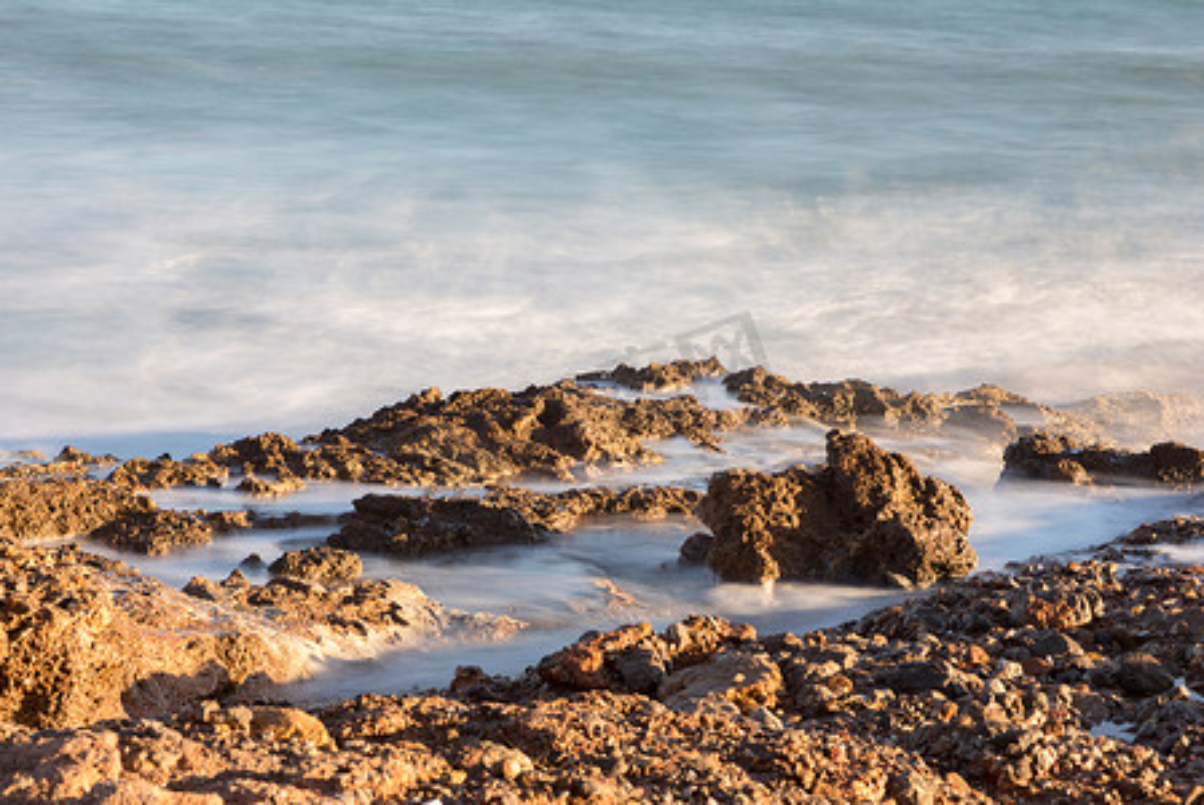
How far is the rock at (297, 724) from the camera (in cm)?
339.6
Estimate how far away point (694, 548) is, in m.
6.688
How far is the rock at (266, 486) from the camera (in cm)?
725.4
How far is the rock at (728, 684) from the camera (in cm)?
437.9
